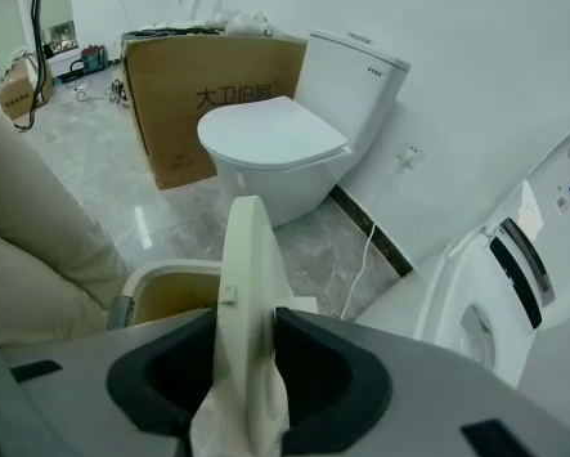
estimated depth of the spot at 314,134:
561 millimeters.
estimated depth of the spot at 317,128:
583 millimeters.
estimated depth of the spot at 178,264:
280 millimeters.
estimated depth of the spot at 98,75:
1536 millimeters.
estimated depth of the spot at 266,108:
603 millimeters.
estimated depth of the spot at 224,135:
476 millimeters.
